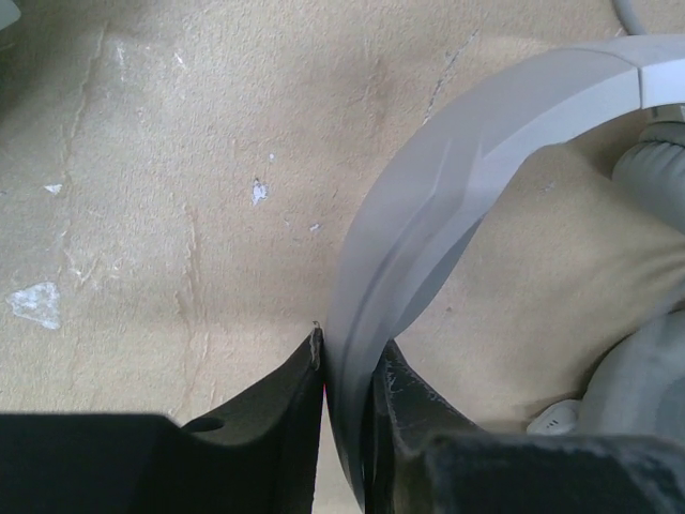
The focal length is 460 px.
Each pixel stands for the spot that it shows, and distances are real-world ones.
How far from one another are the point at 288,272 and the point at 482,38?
106 mm

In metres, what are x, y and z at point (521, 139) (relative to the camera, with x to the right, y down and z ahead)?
(0.034, -0.022, 0.084)

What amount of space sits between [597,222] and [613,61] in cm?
10.9

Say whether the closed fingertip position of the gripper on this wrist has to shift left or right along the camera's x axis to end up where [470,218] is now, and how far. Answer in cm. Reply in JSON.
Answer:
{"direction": "right", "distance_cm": 2.1}

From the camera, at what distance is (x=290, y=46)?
0.485 ft

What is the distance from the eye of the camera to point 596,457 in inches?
1.26

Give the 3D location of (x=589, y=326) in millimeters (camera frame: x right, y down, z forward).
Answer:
(109, 30, 193)

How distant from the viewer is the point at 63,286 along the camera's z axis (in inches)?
6.49

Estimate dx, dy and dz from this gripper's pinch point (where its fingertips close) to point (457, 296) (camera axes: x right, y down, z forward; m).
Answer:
(0.042, -0.011, 0.034)

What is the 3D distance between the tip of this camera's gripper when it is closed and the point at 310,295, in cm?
3.4

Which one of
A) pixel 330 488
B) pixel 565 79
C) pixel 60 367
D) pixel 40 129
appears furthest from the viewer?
pixel 330 488

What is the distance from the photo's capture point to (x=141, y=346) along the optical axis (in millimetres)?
175

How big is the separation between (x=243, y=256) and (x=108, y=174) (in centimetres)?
5.0

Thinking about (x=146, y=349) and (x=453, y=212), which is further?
(x=146, y=349)

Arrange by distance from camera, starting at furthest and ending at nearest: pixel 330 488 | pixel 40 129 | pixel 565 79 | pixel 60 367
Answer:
pixel 330 488
pixel 60 367
pixel 40 129
pixel 565 79

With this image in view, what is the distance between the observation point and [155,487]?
0.125 feet

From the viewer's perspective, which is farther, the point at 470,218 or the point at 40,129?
the point at 40,129

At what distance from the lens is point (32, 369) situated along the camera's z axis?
0.569 feet

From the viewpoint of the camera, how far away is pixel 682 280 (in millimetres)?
191

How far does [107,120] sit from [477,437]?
153 mm

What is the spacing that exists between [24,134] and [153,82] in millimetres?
42

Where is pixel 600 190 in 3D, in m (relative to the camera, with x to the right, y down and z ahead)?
(0.102, -0.026, 0.174)

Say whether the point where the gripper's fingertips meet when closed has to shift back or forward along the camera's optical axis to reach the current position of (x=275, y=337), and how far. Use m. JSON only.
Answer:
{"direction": "forward", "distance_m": 0.031}

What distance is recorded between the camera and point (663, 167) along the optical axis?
131mm

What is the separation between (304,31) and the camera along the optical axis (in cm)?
14.7

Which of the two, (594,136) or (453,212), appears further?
(594,136)

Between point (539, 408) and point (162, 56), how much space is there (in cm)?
20.5
